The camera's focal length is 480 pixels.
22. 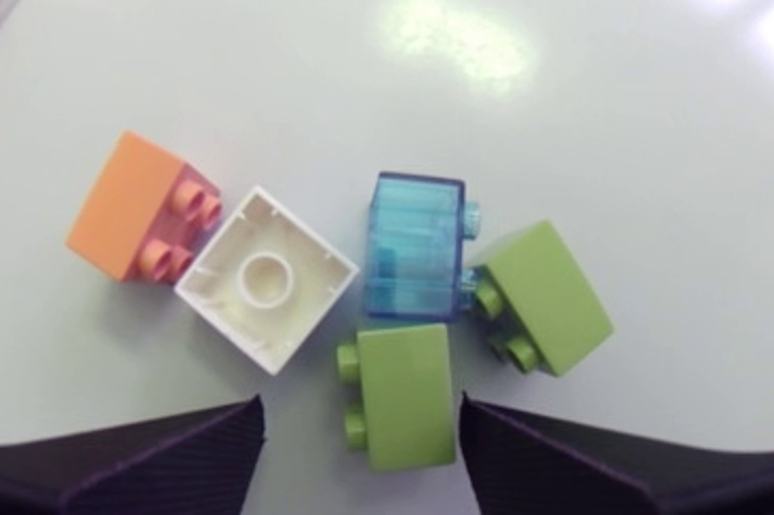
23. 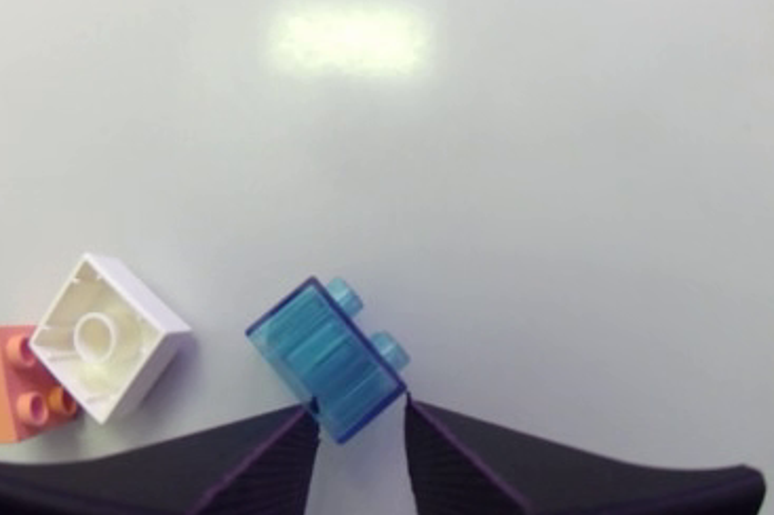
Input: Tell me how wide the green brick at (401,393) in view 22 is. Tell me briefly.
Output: About 2.0 cm.
